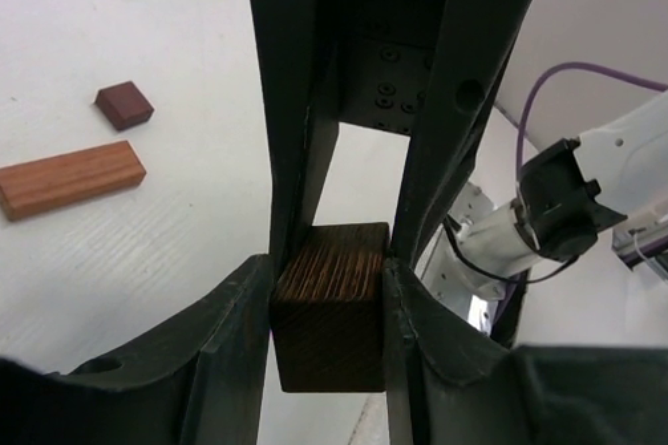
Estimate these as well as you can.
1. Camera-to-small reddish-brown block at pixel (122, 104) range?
37.7 centimetres
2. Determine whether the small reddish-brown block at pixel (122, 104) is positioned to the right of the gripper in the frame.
No
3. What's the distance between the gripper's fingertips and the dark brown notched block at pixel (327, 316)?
1.8 centimetres
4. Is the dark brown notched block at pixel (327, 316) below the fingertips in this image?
Yes
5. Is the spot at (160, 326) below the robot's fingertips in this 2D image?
Yes
